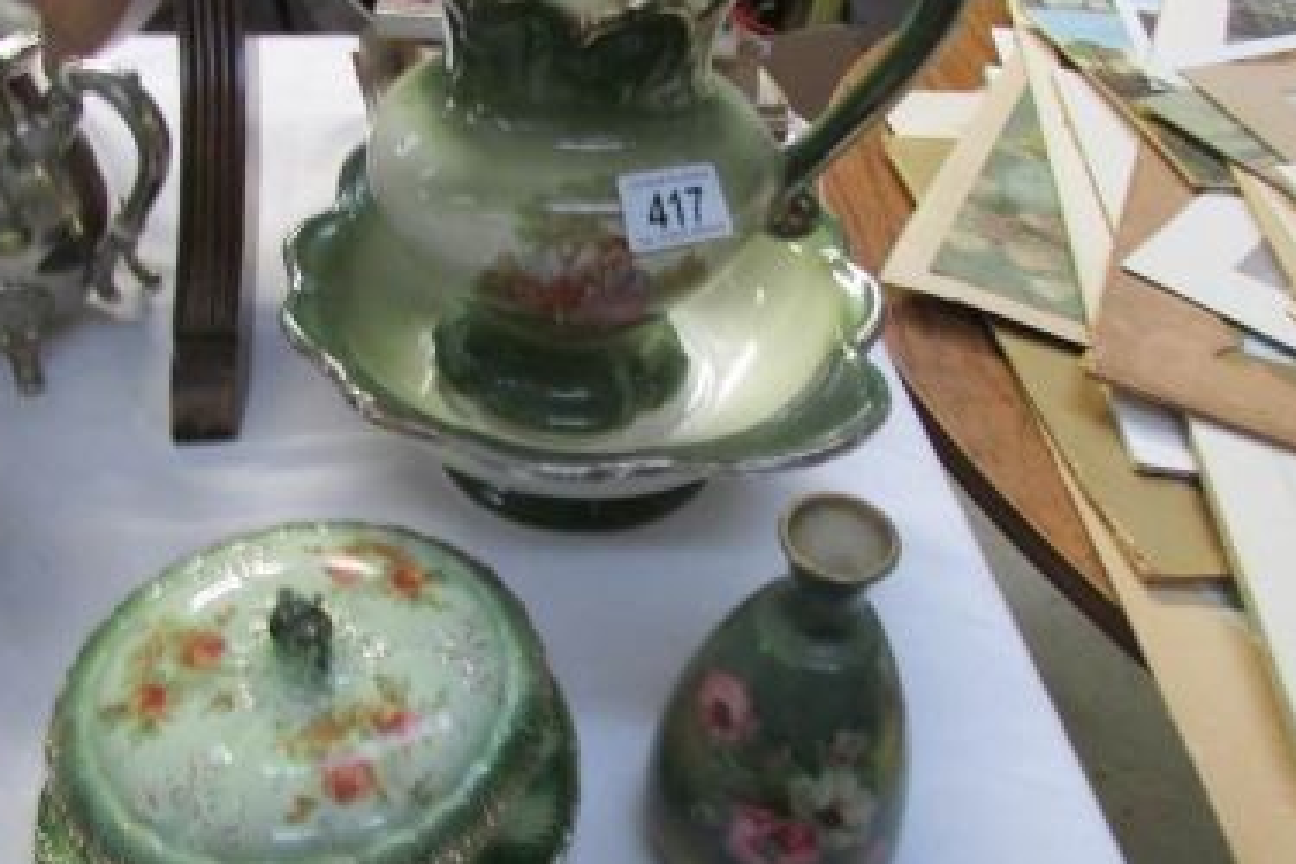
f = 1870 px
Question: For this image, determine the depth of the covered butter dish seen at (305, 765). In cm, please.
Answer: 69.0

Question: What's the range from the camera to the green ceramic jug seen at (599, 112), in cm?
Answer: 81.6

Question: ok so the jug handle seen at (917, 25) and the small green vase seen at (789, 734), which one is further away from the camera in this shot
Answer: jug handle

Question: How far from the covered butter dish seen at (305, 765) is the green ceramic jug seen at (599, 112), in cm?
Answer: 30.8

